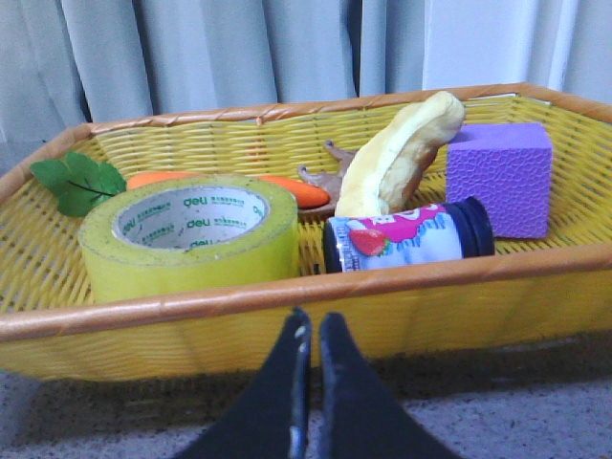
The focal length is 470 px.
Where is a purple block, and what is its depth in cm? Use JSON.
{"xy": [500, 177], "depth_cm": 28.7}
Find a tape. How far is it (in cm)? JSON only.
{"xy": [191, 238], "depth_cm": 29.5}
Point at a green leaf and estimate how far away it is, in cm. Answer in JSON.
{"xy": [78, 182], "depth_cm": 32.1}
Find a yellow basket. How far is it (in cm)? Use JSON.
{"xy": [287, 295], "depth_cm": 15.7}
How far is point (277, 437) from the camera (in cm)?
6.6
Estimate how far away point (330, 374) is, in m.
0.084
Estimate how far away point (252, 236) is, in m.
0.222
